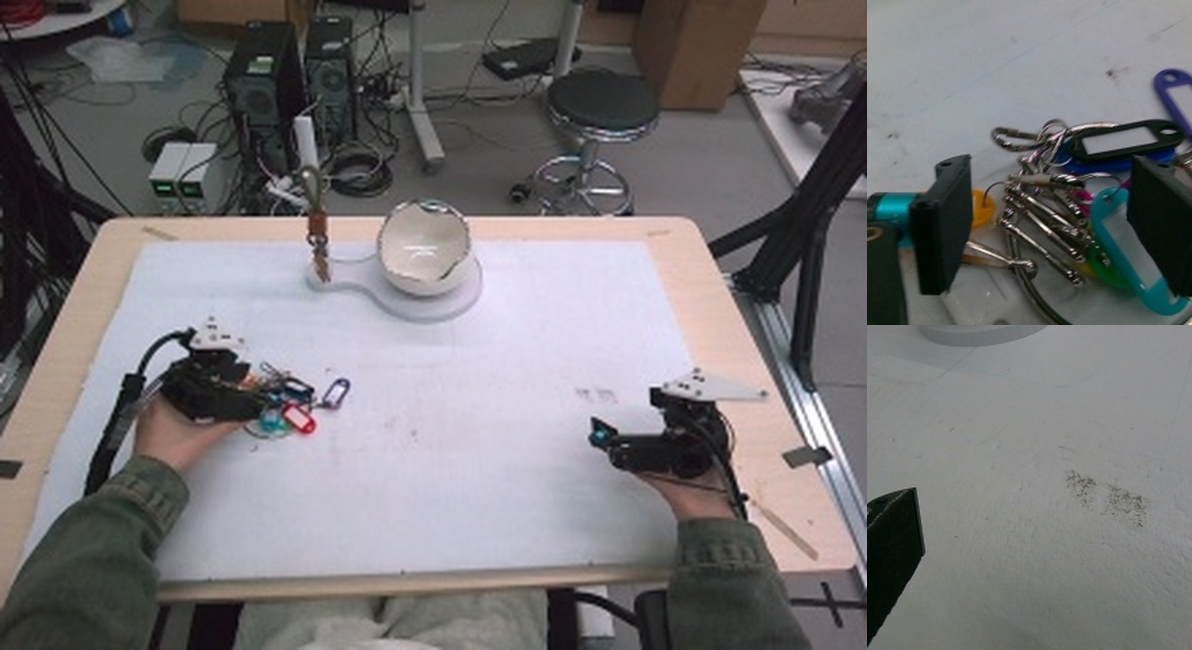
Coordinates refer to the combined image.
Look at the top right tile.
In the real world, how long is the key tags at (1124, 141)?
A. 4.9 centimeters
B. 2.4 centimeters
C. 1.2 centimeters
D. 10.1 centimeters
A
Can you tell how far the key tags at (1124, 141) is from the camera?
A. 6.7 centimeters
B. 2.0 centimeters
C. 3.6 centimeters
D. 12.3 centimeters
D
